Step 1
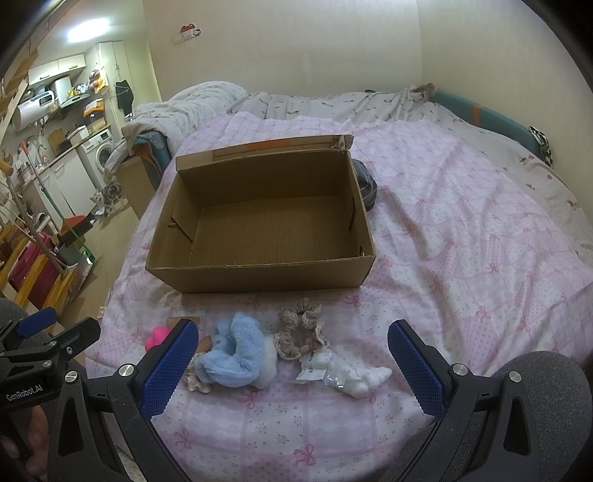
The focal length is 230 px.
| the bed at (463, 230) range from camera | 32.7 cm |
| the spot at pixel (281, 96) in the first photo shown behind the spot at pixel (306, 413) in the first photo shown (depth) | 95.8 cm |
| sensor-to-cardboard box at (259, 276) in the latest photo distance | 26.3 cm |
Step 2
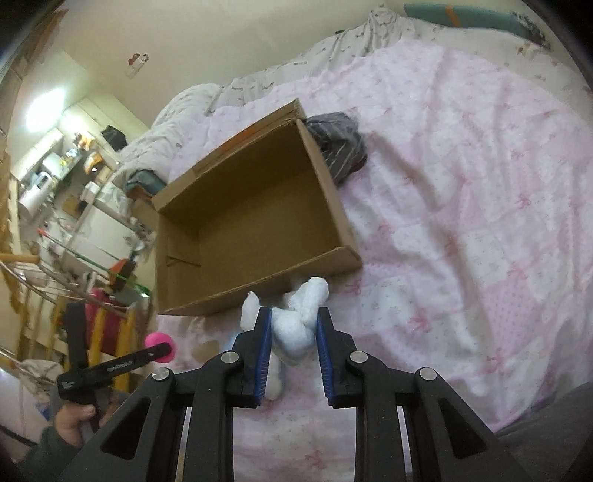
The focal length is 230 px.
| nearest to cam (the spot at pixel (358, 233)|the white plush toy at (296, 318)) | The white plush toy at (296, 318) |
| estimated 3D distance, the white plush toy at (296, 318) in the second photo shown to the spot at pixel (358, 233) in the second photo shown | 20.3 cm |
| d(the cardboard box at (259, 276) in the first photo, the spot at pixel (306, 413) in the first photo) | 16.2 cm |
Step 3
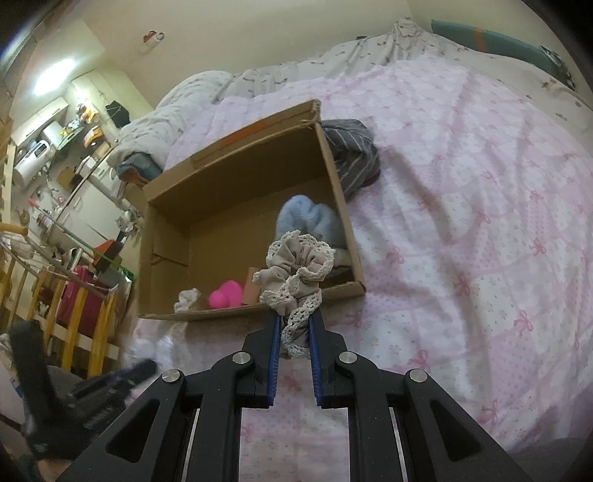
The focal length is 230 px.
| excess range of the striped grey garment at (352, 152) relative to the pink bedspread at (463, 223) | 7.4 cm |
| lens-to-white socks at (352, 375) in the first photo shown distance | 19.8 cm |
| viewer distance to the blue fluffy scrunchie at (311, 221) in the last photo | 23.3 cm |
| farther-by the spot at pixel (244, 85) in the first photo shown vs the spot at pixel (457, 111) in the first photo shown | 42.0 cm |
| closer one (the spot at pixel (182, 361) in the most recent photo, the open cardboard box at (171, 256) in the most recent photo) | The spot at pixel (182, 361) in the most recent photo |
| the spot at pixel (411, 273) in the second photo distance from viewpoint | 22.2 cm |
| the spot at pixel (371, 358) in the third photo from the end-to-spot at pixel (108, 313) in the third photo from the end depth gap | 8.2 cm |
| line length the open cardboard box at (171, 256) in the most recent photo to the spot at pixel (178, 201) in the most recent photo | 8.9 cm |
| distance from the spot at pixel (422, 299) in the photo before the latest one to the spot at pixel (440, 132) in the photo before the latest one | 26.9 cm |
